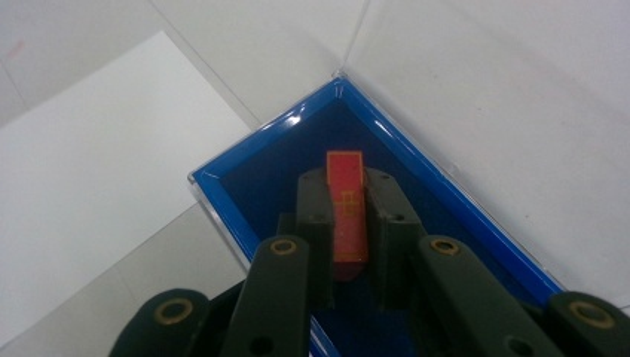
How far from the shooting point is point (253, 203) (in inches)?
5.19

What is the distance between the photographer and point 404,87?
0.169 m

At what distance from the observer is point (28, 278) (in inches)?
5.55

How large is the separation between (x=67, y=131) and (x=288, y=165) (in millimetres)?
125

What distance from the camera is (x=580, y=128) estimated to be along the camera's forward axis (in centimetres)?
15.5

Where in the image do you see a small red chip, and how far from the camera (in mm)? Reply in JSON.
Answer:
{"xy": [346, 204], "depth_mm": 94}

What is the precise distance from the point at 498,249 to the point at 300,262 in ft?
0.294

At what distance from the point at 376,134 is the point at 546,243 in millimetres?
85

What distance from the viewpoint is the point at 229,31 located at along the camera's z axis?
190 mm

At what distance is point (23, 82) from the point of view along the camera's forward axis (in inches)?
7.23

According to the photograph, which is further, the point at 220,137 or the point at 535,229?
the point at 220,137

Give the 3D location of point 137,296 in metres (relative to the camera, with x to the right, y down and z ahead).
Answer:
(-0.075, 0.050, 0.135)

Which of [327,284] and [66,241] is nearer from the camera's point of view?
[327,284]

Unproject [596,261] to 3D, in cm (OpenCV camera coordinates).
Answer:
(11.6, 3.4, 13.2)

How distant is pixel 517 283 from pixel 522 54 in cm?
12.5

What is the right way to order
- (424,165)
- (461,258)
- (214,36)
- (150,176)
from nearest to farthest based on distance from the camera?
(461,258) < (424,165) < (150,176) < (214,36)

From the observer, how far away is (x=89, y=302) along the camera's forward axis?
0.135 metres

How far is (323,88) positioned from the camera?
150 millimetres
